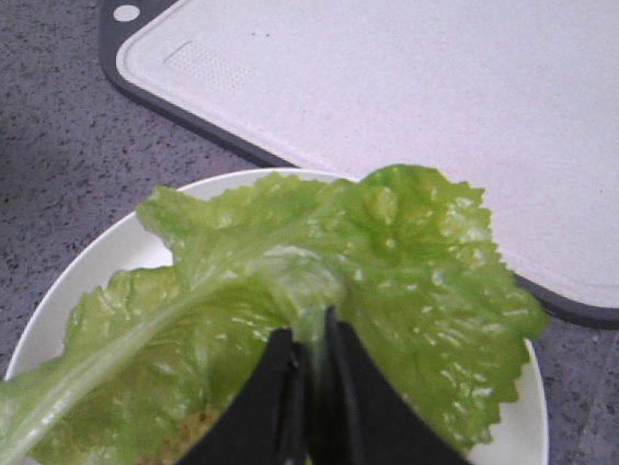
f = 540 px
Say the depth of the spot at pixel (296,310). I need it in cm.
Approximately 12.8 centimetres
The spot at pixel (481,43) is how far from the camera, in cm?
Approximately 32.0 centimetres
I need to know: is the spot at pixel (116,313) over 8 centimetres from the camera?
Yes
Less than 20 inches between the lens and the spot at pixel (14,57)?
Yes
